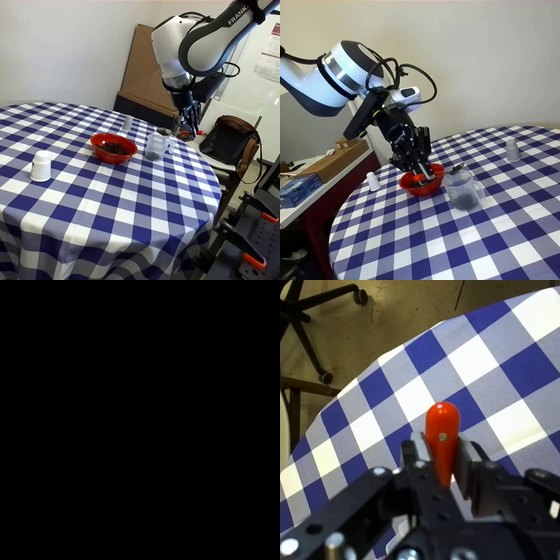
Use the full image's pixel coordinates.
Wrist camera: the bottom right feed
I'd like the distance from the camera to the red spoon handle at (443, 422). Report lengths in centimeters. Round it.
16 centimeters.

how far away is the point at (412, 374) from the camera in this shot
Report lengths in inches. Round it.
14 inches.

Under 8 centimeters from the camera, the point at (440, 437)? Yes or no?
No.

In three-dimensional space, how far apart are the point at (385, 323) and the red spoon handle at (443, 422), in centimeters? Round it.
131 centimeters.

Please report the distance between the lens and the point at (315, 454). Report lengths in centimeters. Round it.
41 centimeters.

